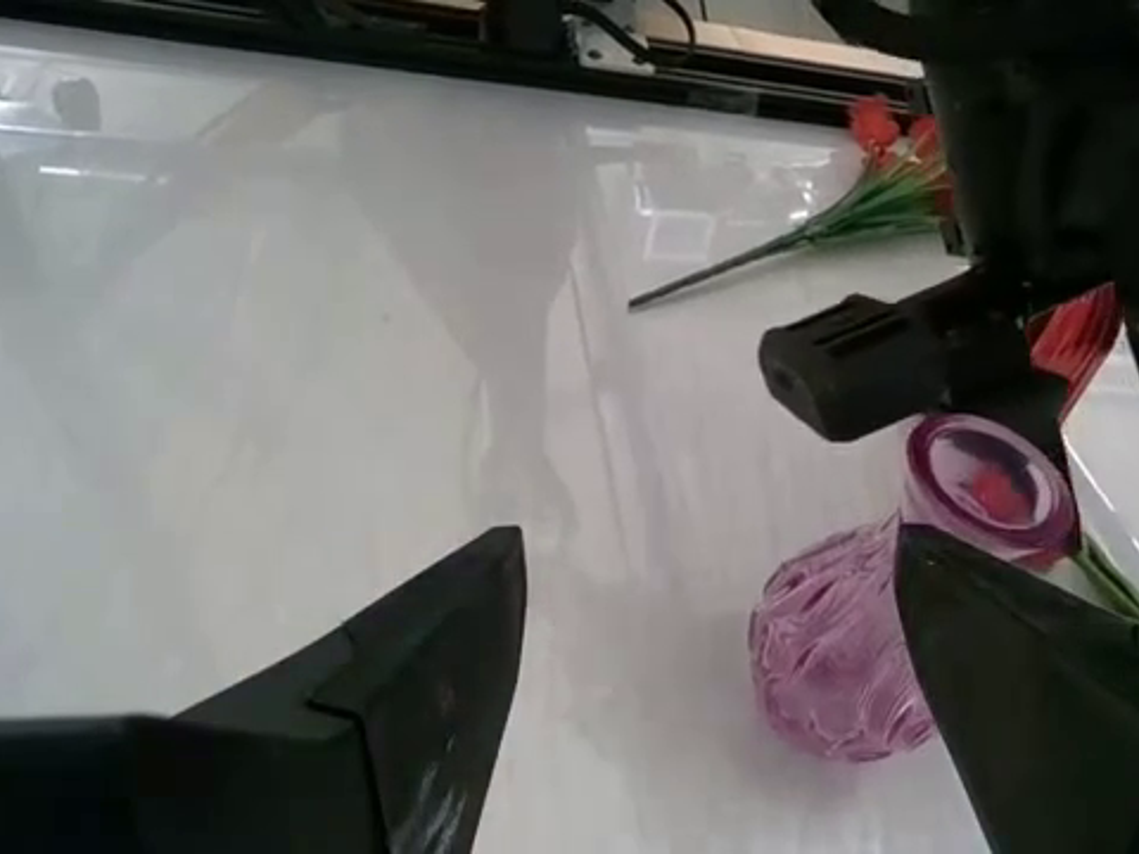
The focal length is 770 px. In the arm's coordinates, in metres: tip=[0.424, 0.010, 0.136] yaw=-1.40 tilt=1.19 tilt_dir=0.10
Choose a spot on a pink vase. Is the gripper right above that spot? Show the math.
Pink vase: at (812, 674)
Where the gripper would land: below the image
Gap right in the image ≈ 0.054 m
Gap up in the image ≈ 0.040 m
Image right, in the arm's axes = (cos(yaw), sin(yaw)) = (cos(-1.40), sin(-1.40)) = (0.170, -0.985)
Image up, in the arm's axes = (-sin(yaw), cos(yaw)) = (0.985, 0.170)
Move = gap right × image right + gap up × image up = 0.054 × (0.170, -0.985) + 0.040 × (0.985, 0.170) = (0.049, -0.046) m
Target = tip + move = (0.424, 0.010) + (0.049, -0.046) = (0.473, -0.036) m
Distance to move = √(0.049² + (-0.046)²) = 0.067 m
Lined up (within 0.02 m)? 0.067 ≥ 0.02, so no
